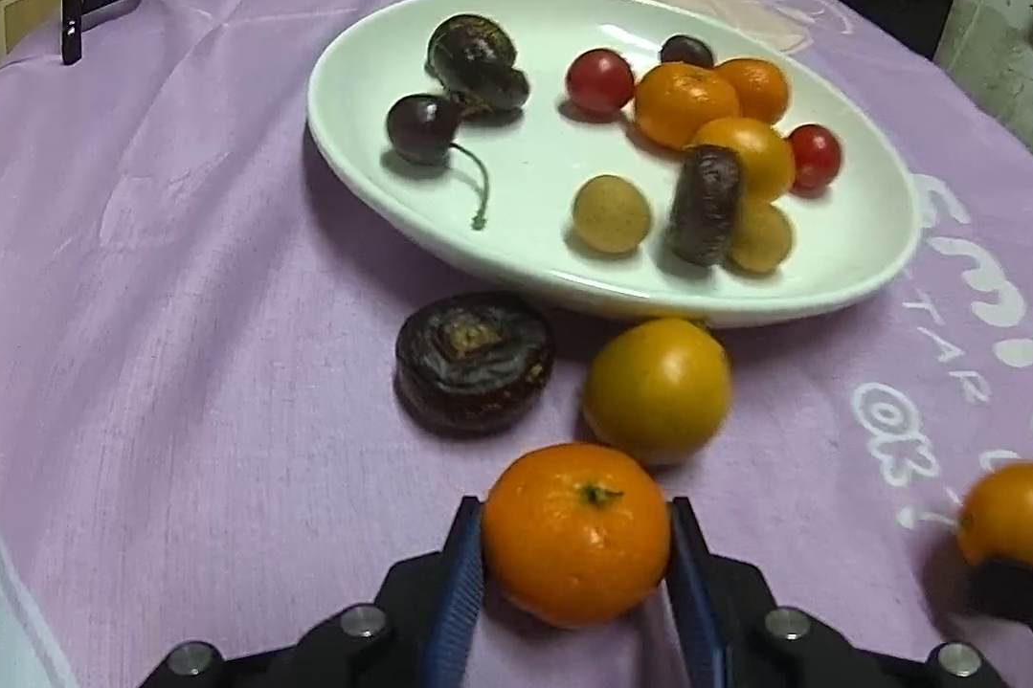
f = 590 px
Would the lens need a longer focus distance for the small orange fruit @ (574,521) than for the red tomato @ (601,84)? -> no
Suppose another picture is butted against this photo's right edge. Is the white plate @ (857,235) nearer that shared border than the opposite edge? -> yes
If the red tomato @ (601,84) and the small orange fruit @ (574,521) were slid sideways until both sat on one line of sight from the camera, which would be hidden behind the other, the small orange fruit @ (574,521) or the red tomato @ (601,84)? -> the red tomato
